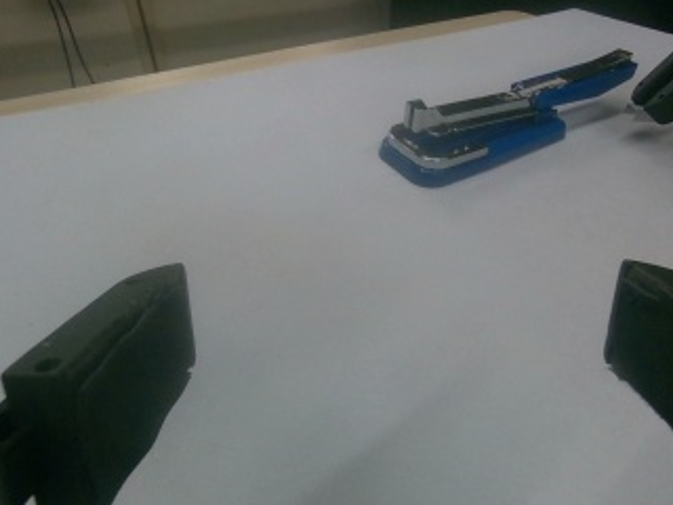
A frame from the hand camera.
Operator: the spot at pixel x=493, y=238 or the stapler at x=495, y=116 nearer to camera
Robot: The spot at pixel x=493, y=238.
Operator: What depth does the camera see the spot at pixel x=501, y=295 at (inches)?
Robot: 8.2 inches.
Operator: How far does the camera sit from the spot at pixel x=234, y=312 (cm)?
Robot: 20.1 centimetres.
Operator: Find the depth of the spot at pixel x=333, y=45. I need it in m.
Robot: 0.540 metres.
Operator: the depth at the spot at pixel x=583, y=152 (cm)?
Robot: 30.6 centimetres.
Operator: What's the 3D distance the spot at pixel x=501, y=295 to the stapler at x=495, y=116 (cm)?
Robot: 13.9 centimetres.
